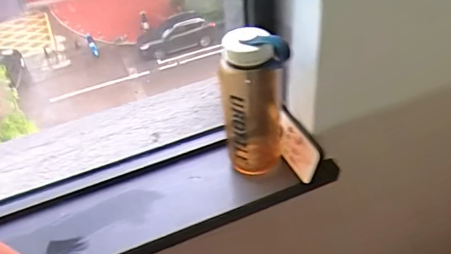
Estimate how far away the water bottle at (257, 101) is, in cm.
69.2
